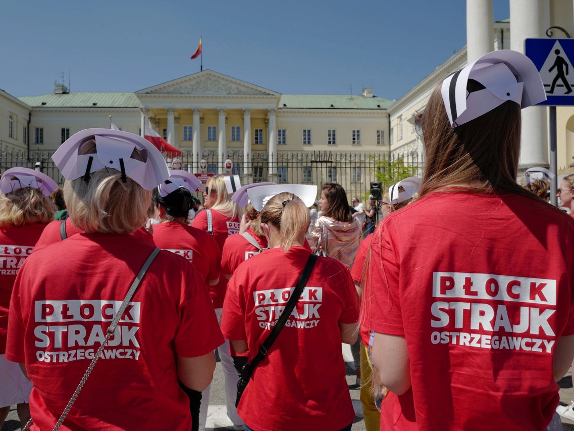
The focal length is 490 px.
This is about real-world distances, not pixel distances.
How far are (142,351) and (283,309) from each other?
100 cm

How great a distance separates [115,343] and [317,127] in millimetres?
62321

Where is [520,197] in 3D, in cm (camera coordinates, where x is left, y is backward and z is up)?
(-71, -150, 5)

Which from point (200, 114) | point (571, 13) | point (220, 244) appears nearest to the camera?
point (220, 244)

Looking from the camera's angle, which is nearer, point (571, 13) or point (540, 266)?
point (540, 266)

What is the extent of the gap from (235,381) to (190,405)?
2442mm

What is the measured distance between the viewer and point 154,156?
207 centimetres

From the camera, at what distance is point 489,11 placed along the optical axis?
14.5 metres

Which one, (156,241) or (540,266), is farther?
(156,241)

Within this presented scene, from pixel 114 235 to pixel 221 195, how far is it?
393 cm

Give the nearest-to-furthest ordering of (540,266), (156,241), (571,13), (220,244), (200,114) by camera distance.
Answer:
1. (540,266)
2. (156,241)
3. (220,244)
4. (571,13)
5. (200,114)

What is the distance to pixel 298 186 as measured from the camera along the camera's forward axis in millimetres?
3556

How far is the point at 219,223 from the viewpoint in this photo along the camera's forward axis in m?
5.72

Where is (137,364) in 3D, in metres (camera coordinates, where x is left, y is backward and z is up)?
(0.58, -1.92, -0.58)

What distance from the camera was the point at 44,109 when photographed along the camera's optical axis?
60.4 m

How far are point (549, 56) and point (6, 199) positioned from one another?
183 inches

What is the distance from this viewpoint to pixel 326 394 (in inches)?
107

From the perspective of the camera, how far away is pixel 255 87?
2330 inches

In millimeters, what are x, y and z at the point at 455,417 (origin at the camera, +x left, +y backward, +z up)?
(-510, -1489, -611)

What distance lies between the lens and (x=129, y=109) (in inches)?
2448

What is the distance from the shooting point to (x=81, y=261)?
6.28 feet

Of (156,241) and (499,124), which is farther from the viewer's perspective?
(156,241)

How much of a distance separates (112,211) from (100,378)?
64 centimetres
